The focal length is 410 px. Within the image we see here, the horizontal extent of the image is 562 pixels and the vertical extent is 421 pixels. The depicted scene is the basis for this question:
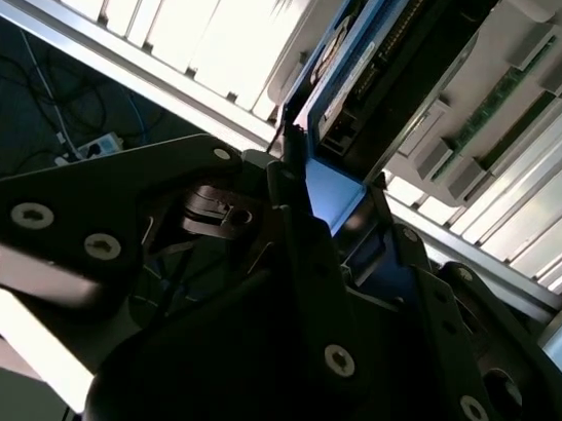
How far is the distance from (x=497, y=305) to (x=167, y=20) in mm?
315

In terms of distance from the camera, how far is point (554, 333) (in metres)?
0.415

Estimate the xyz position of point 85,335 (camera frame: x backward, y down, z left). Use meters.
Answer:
(-0.067, 0.020, 0.032)

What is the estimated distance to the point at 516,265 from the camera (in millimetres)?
411

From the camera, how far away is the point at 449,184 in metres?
0.358

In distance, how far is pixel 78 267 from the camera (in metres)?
0.065

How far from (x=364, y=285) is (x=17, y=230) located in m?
0.087

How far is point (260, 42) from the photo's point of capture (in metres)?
0.324

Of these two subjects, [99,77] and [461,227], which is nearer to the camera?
[461,227]

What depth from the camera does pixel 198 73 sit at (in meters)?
0.341

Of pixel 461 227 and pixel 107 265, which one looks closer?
pixel 107 265

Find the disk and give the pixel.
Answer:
(374, 63)

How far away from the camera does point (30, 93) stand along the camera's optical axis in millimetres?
1235

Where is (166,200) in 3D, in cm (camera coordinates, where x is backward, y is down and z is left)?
(-9.6, -0.2, 2.7)

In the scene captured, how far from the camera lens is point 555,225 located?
0.385 metres

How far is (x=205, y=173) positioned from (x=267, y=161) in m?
0.029

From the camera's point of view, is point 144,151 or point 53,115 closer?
point 144,151

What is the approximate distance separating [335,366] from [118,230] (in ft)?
0.146
